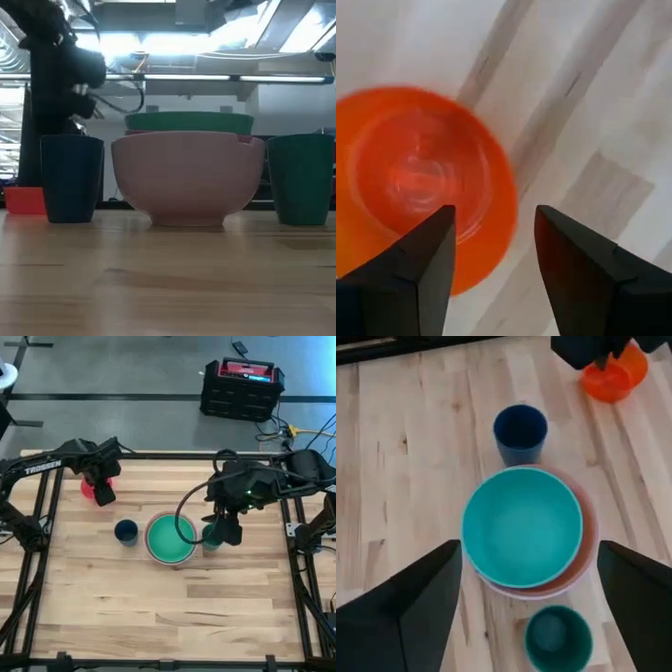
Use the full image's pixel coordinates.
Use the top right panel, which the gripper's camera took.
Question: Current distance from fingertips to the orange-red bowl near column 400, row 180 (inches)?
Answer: 4.3

